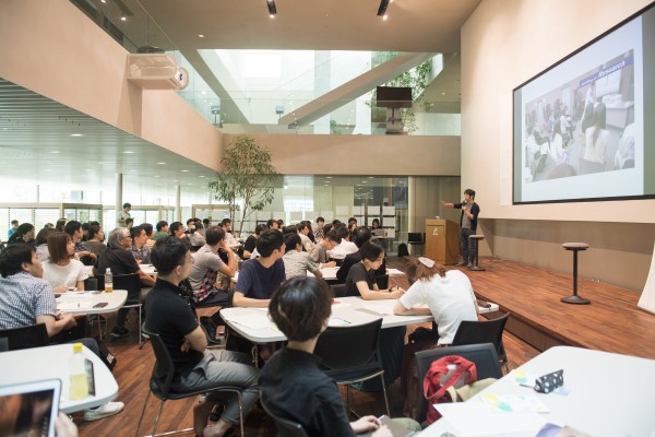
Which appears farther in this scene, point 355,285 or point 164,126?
point 164,126

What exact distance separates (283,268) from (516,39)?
23.4 feet

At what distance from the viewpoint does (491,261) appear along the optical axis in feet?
32.4

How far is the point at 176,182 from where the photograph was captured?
1623 centimetres

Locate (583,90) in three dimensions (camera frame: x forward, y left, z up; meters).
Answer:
(6.08, -3.57, 1.79)

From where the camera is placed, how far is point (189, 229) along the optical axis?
1001 cm

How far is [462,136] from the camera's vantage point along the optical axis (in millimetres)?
11555

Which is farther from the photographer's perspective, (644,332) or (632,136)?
(632,136)

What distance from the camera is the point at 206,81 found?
14.2m

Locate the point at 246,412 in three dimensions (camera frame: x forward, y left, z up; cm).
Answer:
(279, 52, -124)

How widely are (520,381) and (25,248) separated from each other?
312 centimetres

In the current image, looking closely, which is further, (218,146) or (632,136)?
(218,146)

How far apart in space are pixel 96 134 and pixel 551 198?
24.5 ft

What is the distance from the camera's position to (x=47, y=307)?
2.89m

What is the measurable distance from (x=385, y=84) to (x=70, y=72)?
40.0 ft

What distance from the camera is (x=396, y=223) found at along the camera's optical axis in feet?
46.7

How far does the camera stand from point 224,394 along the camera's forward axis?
2.95 meters

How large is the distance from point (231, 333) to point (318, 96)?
37.3ft

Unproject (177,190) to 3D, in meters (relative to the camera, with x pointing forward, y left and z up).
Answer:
(18.56, 6.39, 1.18)

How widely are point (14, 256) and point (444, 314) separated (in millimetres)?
2882

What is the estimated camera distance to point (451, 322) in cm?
295

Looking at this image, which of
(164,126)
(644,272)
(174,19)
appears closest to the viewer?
(644,272)

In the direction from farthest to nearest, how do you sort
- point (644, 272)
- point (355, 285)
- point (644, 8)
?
point (644, 272) > point (644, 8) > point (355, 285)
